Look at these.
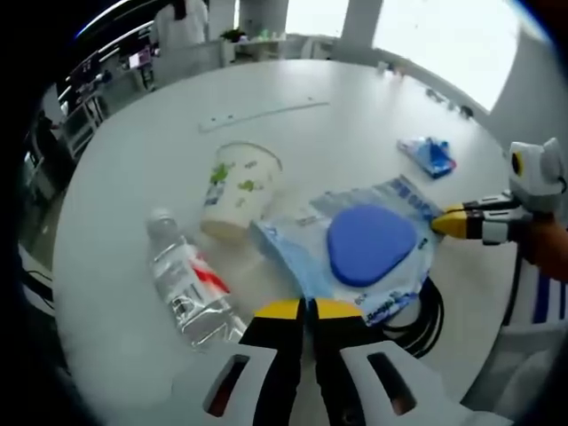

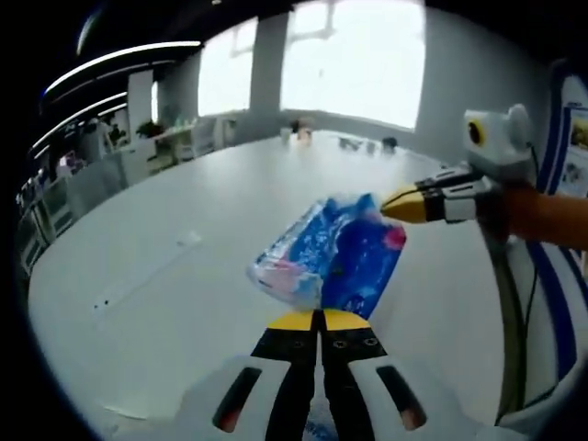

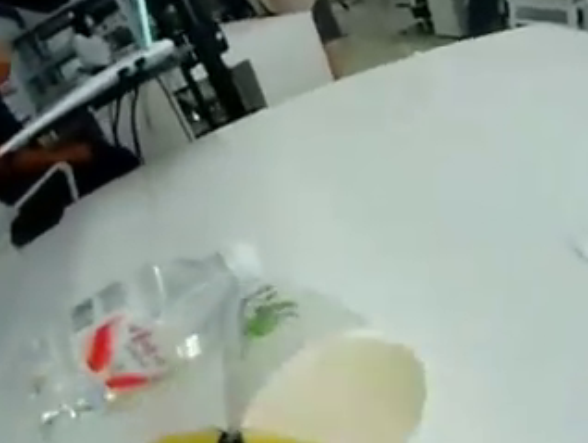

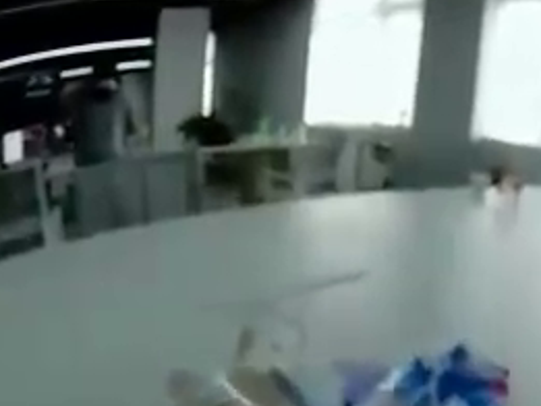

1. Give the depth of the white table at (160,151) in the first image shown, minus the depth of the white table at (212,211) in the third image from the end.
-162 millimetres
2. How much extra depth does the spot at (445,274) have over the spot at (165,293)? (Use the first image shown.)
86 millimetres
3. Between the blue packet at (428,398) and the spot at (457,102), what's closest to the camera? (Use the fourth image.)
the blue packet at (428,398)
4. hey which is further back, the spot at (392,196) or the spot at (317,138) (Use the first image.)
the spot at (317,138)
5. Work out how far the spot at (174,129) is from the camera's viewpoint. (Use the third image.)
1690 millimetres
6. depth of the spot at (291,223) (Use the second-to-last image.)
304 millimetres
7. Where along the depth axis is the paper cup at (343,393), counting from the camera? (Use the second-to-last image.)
106 millimetres
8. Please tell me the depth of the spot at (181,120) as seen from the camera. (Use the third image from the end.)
2348 millimetres
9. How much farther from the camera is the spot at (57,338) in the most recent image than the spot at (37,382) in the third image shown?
334 millimetres
